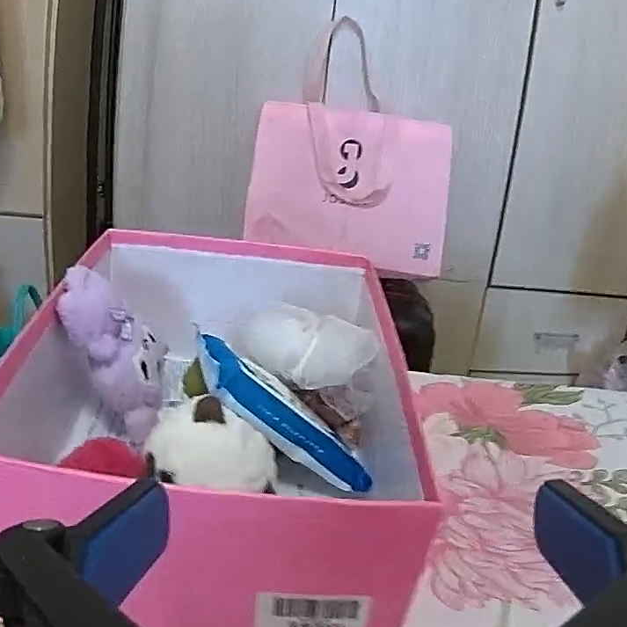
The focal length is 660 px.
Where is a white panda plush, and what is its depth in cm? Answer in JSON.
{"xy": [198, 445], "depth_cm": 33.3}
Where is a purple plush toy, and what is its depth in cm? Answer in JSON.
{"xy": [125, 353], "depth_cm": 38.8}
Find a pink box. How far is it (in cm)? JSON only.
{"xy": [237, 548], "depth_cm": 24.4}
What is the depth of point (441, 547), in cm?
37.9
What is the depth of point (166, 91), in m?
1.02
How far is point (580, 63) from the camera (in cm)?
106.5
